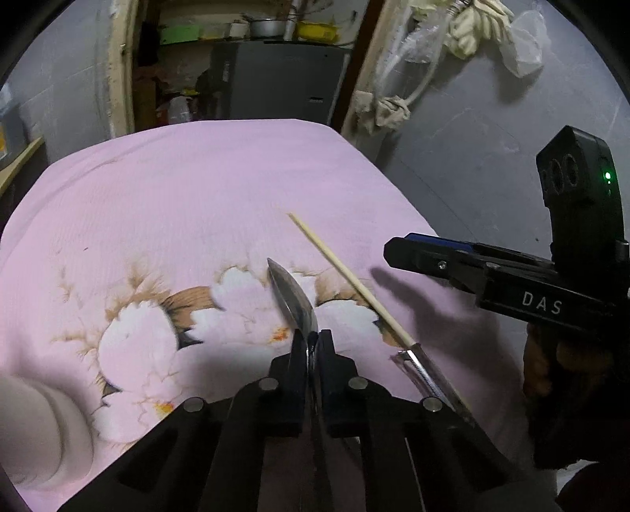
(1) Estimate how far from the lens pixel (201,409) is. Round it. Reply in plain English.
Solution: Estimated at 6 cm.
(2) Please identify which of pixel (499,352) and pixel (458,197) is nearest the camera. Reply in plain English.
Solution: Pixel (499,352) sits closer.
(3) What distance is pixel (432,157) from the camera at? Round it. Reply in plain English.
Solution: Approximately 61 cm.
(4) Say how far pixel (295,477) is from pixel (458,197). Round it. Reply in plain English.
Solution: Close to 72 cm.
